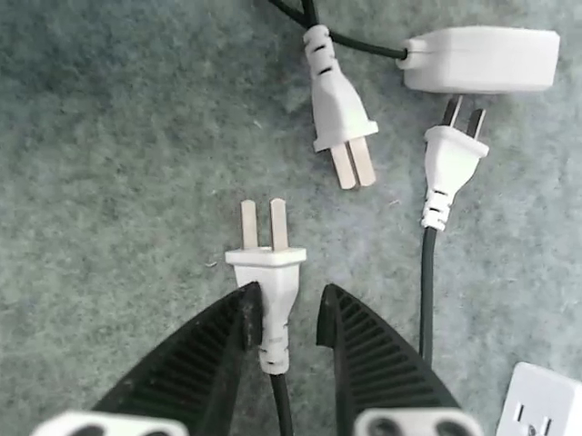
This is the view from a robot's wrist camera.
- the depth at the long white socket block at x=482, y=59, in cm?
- 13.8 centimetres
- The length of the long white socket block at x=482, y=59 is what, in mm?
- 55 millimetres
